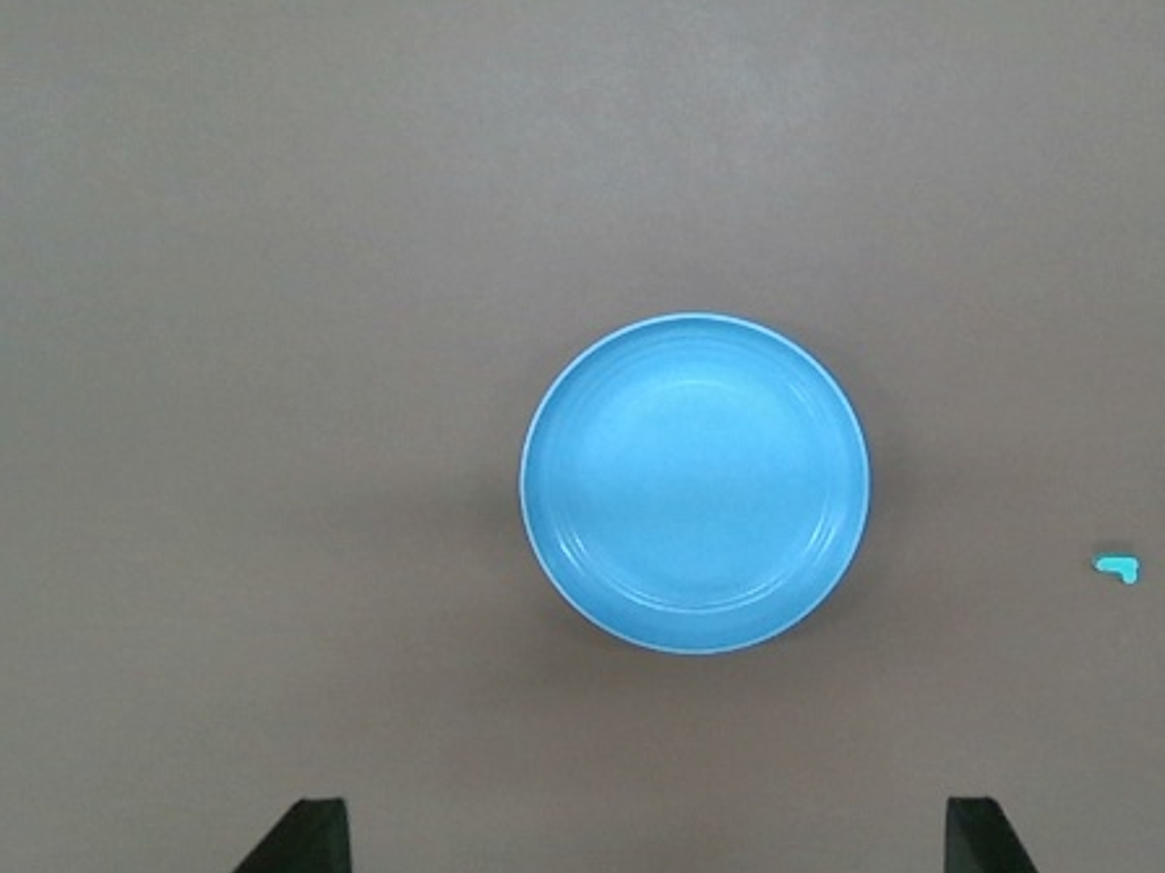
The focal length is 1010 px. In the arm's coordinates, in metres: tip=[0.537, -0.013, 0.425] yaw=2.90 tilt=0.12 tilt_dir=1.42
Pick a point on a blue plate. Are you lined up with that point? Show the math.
Blue plate: at (697, 454)
Spot straight below the gripper: (688, 394)
Error right in the picture ≈ 0.004 m
Error up in the picture ≈ -0.035 m
Picture right, in the arm's axes = (cos(yaw), sin(yaw)) = (cos(2.90), sin(2.90)) = (-0.971, 0.239)
Picture up, in the arm's axes = (-sin(yaw), cos(yaw)) = (-0.239, -0.971)
Move = error right × picture right + error up × picture up = 0.004 × (-0.971, 0.239) + (-0.035) × (-0.239, -0.971) = (0.004, 0.035) m
Goal = tip + move = (0.537, -0.013) + (0.004, 0.035) = (0.541, 0.022) m
Distance to move = √(0.004² + 0.035²) = 0.035 m
Lined up (within 0.02 m)? 0.035 ≥ 0.02, so no
